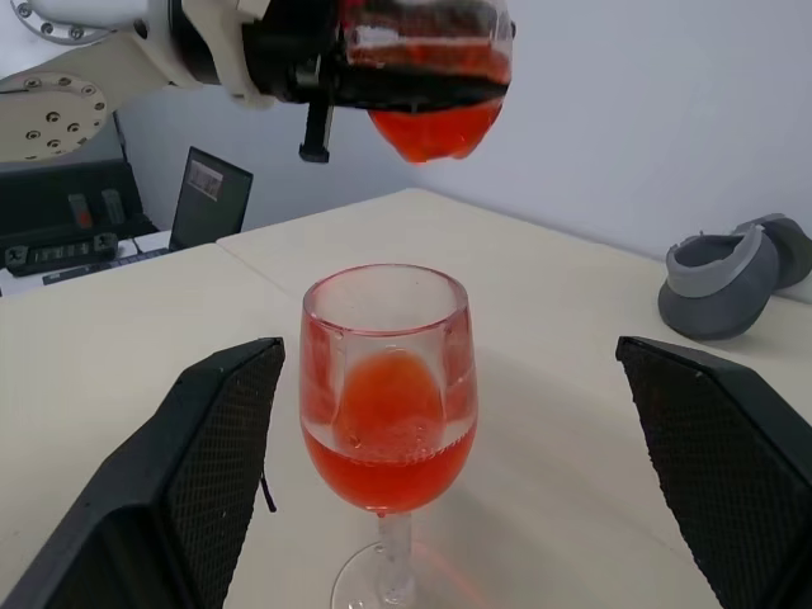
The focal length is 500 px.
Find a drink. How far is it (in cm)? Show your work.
Location: (390, 453)
Endpoints: (334, 490), (439, 390)
Apparent span = √((439 - 334)² + (490 - 390)²) = 145 px
Physical span ≈ 5.4 cm
Depth = focal length · physical span / apparent span = 500 · 5.4 / 145 = 18.6 cm
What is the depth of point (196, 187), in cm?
96.7
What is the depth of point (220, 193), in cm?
93.0
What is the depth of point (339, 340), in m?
0.17
